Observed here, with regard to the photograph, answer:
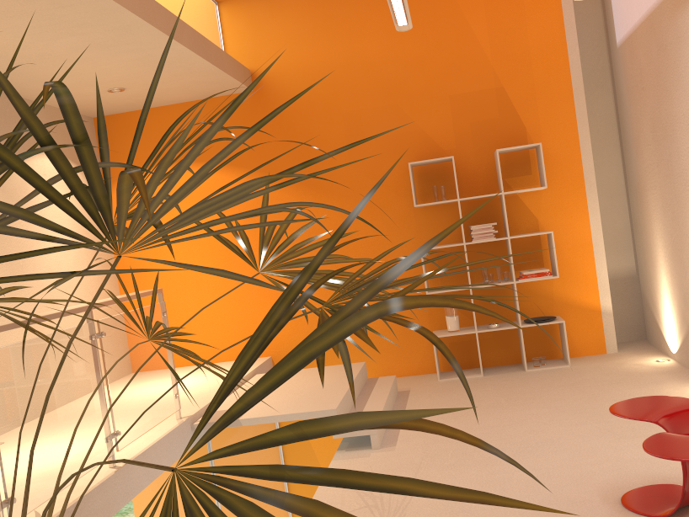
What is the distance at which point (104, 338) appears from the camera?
4.16 metres

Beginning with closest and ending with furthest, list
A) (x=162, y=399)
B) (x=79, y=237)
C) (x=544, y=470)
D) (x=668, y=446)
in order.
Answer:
(x=79, y=237) < (x=668, y=446) < (x=544, y=470) < (x=162, y=399)

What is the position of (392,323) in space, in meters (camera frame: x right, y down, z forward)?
(0.46, 0.63, 7.20)

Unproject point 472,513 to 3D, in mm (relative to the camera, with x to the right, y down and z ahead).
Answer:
(625, 1247, 3642)

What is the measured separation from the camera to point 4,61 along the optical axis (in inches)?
206

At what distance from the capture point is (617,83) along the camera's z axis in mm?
6958

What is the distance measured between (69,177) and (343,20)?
617 cm

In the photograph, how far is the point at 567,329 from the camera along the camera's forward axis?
6964 mm

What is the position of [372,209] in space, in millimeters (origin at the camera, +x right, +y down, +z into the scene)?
(272, -473, 7170)

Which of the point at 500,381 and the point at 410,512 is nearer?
the point at 410,512

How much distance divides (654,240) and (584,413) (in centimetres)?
208

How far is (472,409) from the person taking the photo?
561cm

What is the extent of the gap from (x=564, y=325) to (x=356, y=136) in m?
2.61

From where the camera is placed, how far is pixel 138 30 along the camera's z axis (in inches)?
194

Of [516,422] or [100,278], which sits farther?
[100,278]

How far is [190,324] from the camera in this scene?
7496 millimetres

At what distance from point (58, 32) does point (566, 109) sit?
173 inches

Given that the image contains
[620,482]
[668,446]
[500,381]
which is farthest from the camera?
[500,381]

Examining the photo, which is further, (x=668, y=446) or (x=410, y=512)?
(x=410, y=512)

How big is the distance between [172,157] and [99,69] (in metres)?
4.94

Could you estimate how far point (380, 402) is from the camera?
563 centimetres

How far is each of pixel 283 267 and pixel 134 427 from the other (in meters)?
2.09

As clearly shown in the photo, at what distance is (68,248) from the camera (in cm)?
144
